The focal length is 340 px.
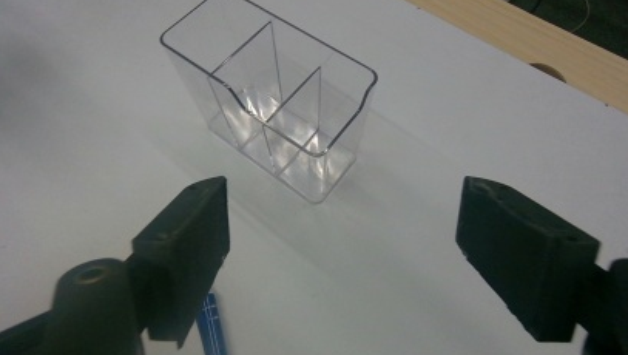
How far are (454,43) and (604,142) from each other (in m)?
0.159

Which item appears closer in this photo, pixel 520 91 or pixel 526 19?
pixel 520 91

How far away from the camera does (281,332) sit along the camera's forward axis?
23.2 centimetres

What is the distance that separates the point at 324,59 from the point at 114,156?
0.666 ft

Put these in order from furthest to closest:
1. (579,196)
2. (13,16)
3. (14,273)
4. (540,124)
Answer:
(13,16) > (540,124) > (579,196) > (14,273)

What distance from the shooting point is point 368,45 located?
0.338 metres

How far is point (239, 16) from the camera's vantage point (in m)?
0.229

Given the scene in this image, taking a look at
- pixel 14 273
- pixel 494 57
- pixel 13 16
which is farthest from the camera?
pixel 13 16

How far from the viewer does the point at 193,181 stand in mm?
279

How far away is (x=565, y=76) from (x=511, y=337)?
0.275 meters

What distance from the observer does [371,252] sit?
254 mm

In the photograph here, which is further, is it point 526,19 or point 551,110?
point 526,19

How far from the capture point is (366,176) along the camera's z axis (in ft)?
0.917

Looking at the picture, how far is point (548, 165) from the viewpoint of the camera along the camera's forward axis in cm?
28.2

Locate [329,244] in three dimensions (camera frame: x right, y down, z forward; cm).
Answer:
(1.2, 5.1, 25.7)

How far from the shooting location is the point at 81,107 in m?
0.310

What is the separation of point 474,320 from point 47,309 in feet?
1.000

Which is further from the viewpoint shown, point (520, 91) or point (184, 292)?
point (520, 91)

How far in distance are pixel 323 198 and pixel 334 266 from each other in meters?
0.053

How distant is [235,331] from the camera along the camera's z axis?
233 mm

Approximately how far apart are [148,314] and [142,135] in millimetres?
268

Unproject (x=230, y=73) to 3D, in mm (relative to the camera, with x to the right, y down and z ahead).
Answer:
(-56, -70, 224)

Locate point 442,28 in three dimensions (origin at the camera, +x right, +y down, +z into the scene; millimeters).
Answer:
(133, -154, 346)
